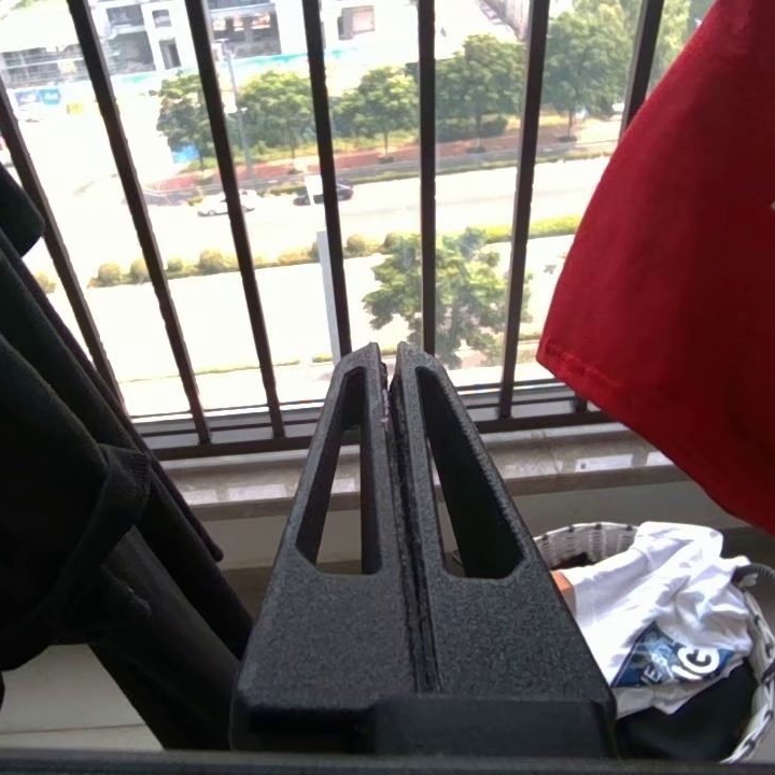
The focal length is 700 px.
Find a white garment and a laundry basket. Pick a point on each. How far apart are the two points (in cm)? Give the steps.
White garment: at (661, 611), depth ≈ 90.5 cm
Laundry basket: at (599, 539), depth ≈ 102.2 cm
Offset across the image ≈ 8.0 cm
Depth offset = 102.2 − 90.5 = 11.7 cm
Total distance = √(offset across the image² + depth offset²) = √(8.0² + 11.7²) = 14.2 cm
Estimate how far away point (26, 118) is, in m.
0.914
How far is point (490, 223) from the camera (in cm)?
100.8
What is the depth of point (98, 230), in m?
1.023
